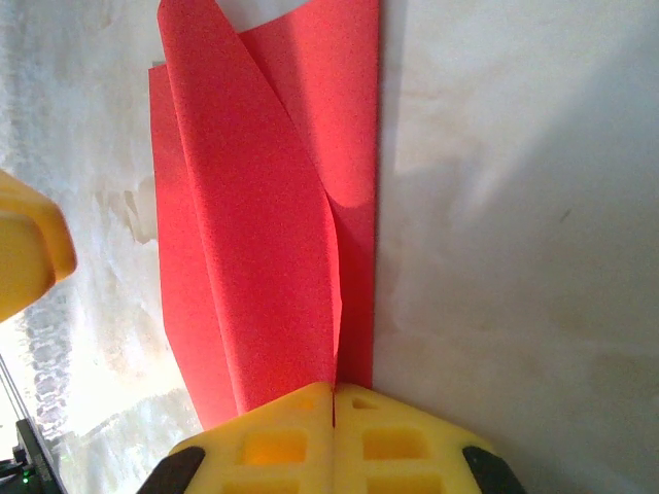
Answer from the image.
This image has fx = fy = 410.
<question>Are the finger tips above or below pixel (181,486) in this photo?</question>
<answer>In the photo, the finger tips are above pixel (181,486).</answer>
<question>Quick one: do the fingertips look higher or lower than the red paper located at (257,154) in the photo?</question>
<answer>In the photo, the fingertips appear lower than the red paper located at (257,154).</answer>
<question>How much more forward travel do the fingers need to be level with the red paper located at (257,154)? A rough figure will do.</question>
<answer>1 inch along the approach axis.</answer>
